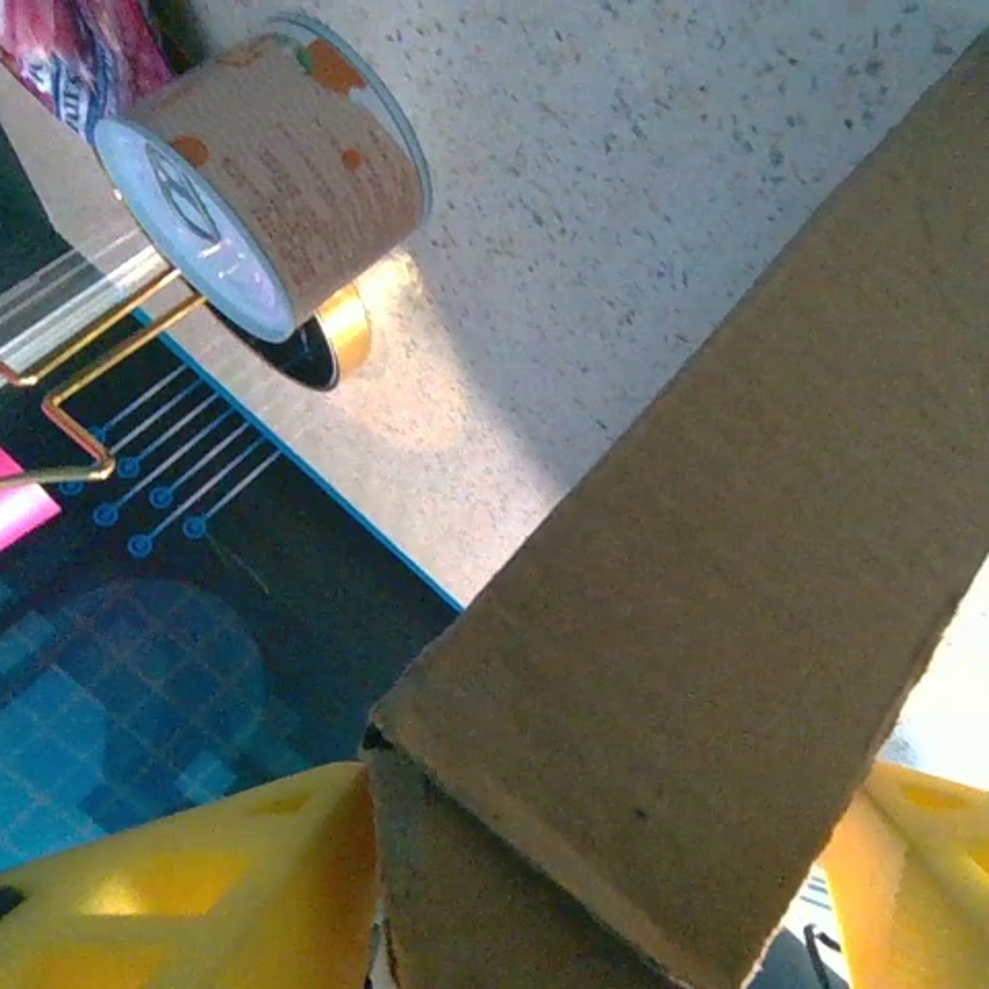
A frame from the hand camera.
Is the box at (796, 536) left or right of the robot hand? right
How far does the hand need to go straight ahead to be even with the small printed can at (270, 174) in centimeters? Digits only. 17
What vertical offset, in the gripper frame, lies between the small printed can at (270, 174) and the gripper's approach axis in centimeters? up: 6
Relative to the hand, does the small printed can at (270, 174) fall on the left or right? left
